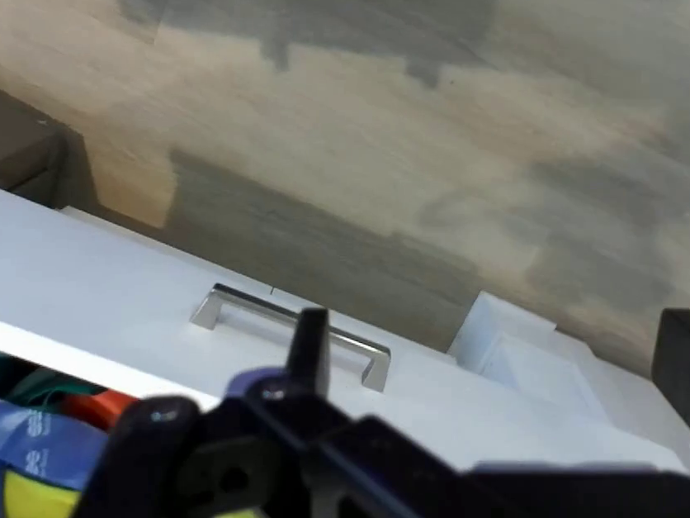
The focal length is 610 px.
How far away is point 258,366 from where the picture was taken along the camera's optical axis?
1.362 ft

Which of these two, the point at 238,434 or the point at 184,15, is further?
the point at 184,15

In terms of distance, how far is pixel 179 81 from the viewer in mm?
1078

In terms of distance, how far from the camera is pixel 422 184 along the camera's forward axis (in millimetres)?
1141

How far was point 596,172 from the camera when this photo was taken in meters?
1.111

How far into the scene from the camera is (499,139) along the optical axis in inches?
43.24

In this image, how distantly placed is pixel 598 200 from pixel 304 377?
3.708 ft

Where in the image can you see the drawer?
(49,264)

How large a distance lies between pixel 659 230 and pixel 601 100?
0.950 ft

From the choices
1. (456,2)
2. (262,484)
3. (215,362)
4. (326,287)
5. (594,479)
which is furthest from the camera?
(326,287)

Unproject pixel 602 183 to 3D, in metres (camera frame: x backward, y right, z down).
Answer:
(-1.119, 0.485, -0.142)

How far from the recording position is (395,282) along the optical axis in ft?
4.016

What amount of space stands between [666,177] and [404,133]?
0.498 meters

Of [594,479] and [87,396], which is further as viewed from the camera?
[87,396]

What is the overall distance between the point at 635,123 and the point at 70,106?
39.75 inches

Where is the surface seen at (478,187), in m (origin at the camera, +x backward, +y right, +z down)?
(-1.137, 0.253, -0.135)

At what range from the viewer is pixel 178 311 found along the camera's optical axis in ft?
1.423

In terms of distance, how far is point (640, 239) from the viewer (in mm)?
1158
